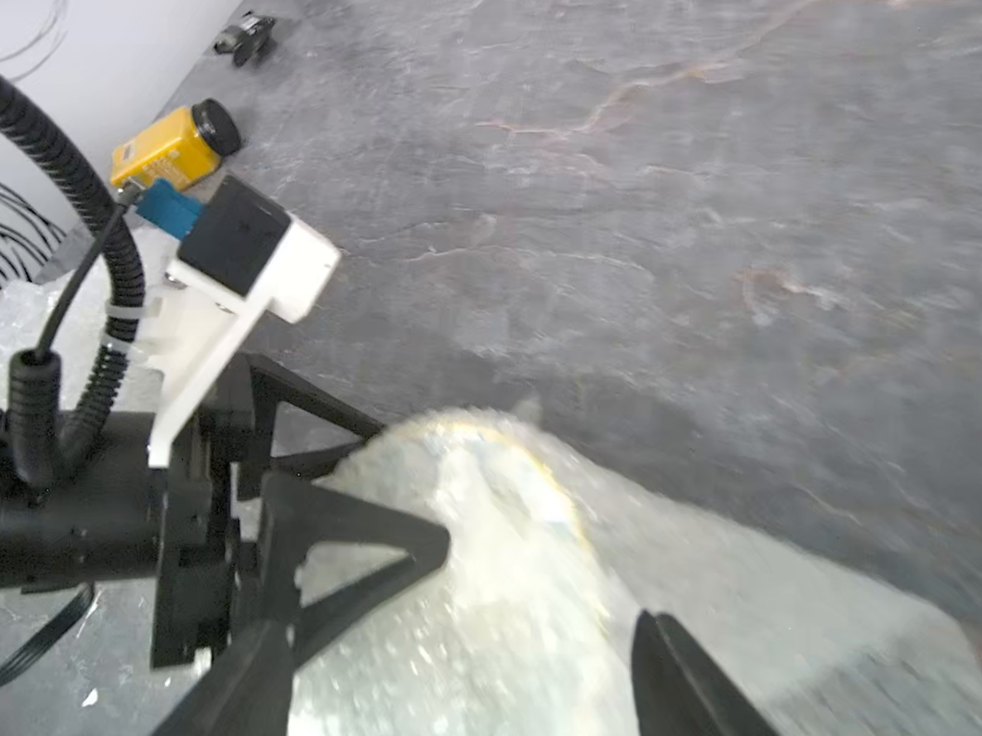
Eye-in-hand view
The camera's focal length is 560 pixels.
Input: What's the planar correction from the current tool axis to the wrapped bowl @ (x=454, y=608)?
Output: 0.4 centimetres left, 7.7 centimetres down
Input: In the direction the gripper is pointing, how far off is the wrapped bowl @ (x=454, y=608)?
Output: 6.7 centimetres
